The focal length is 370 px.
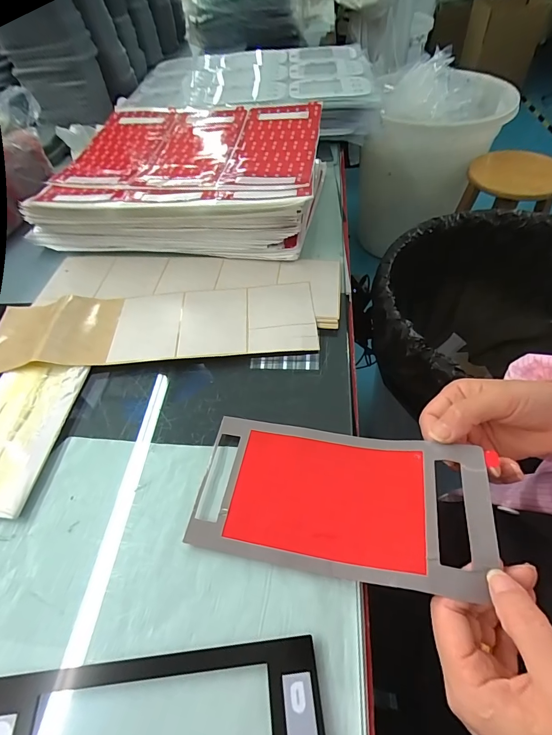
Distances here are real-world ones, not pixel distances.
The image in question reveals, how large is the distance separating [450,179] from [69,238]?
1.361 metres

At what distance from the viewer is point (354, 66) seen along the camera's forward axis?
655mm

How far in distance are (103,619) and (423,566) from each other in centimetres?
20.1

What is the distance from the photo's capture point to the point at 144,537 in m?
0.260

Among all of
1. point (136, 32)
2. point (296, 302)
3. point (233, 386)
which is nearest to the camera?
point (233, 386)

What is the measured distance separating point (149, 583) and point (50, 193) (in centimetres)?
42.9

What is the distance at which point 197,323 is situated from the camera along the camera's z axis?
0.376 metres

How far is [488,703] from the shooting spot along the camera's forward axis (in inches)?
6.93

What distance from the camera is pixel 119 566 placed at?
0.249 meters

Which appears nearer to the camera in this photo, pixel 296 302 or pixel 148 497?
pixel 148 497

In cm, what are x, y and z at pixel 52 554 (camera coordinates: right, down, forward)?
(-15.9, 13.3, 26.2)

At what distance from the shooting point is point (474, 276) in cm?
81.2

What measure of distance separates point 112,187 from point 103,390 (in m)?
0.245

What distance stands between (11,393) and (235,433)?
21.4 centimetres

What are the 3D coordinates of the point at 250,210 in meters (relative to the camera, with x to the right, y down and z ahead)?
(-0.026, -0.161, 0.376)

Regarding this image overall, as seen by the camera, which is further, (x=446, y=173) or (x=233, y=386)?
(x=446, y=173)

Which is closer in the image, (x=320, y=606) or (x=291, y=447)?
(x=320, y=606)

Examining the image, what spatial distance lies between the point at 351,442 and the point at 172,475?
5.64 inches

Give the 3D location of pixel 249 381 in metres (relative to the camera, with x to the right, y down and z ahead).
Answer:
(-0.024, 0.013, 0.331)

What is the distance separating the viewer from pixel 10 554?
264 millimetres

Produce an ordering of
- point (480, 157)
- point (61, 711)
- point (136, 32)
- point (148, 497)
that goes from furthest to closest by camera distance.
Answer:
point (480, 157) → point (136, 32) → point (148, 497) → point (61, 711)

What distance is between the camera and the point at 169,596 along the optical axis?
237mm

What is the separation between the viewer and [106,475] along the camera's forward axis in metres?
0.293
